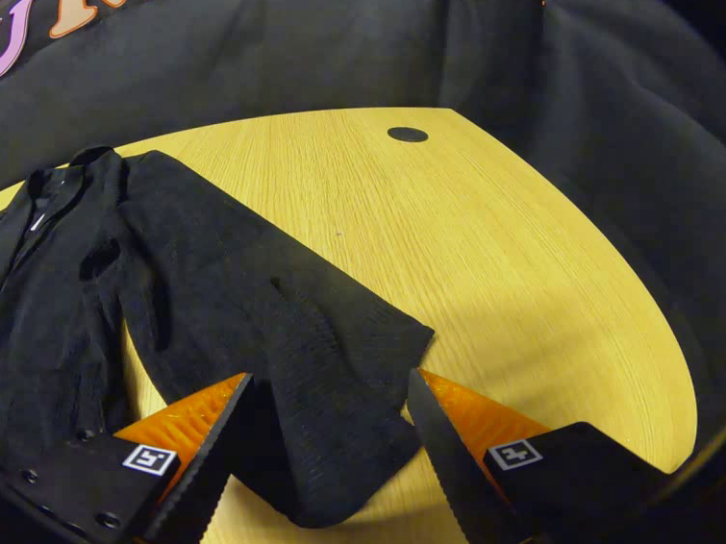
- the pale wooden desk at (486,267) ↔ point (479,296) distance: 0.028 m
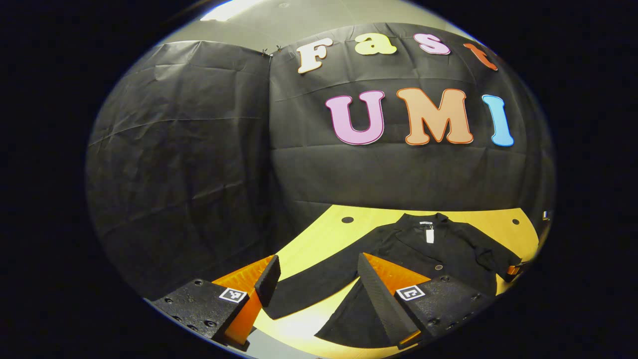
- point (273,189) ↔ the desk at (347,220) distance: 0.583 m
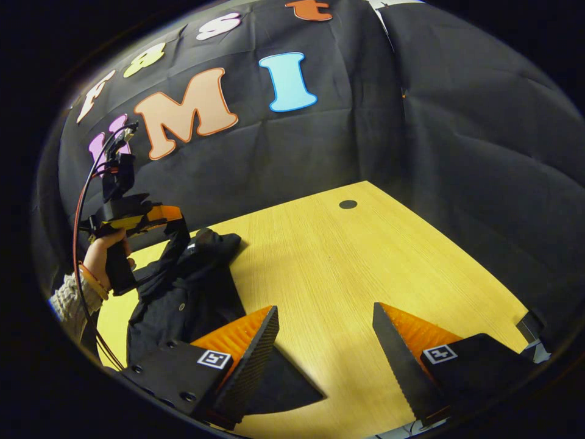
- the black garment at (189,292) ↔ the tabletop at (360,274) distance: 0.342 m
